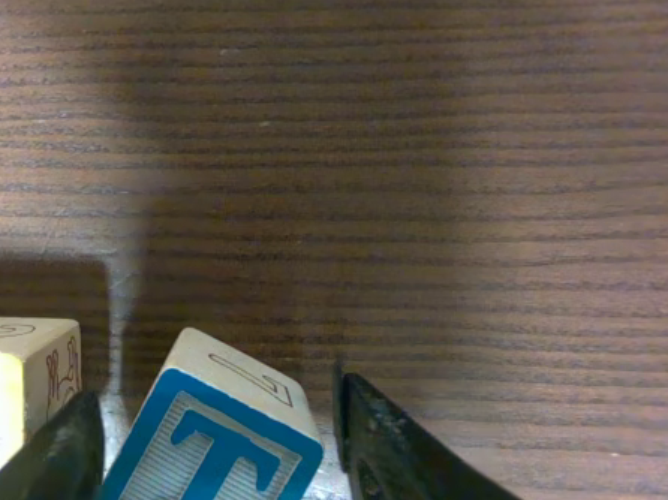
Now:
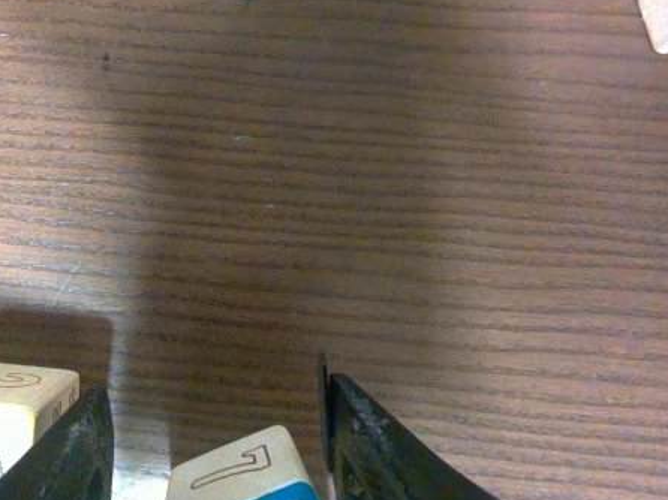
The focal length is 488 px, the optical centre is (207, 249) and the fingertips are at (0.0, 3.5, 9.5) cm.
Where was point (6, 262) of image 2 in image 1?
out of view
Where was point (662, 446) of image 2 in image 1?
out of view
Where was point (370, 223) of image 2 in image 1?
[380, 133]
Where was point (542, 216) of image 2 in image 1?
[580, 107]
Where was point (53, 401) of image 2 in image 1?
[45, 349]
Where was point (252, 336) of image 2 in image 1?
[255, 268]
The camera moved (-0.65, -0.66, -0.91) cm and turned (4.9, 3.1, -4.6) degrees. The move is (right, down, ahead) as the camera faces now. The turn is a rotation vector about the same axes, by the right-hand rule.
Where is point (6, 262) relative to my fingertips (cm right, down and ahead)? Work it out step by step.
In image 1: out of view, so can't triangulate
Depth ≈ 11.7 cm
Right of the camera = (x - centre x) × depth / focal length = (6 - 207) × 11.7 / 488 = -4.8 cm
Down from the camera = (y - centre y) × depth / focal length = (262 - 249) × 11.7 / 488 = 0.3 cm
From the fingertips = (right, down, depth) - fingertips = (-4.8, 0.3, 11.7) - (0.0, 3.5, 9.5) = (-4.8, -3.2, 2.2) cm
Between the fingers? no
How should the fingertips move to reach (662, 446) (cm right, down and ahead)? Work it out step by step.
In image 1: out of view, so can't triangulate
Depth ≈ 11.4 cm
Right of the camera = (x - centre x) × depth / focal length = (662 - 207) × 11.4 / 488 = 10.6 cm
Down from the camera = (y - centre y) × depth / focal length = (446 - 249) × 11.4 / 488 = 4.6 cm
From the fingertips = (right, down, depth) - fingertips = (10.6, 4.6, 11.4) - (0.0, 3.5, 9.5) = (10.6, 1.1, 1.9) cm
Between the fingers? no
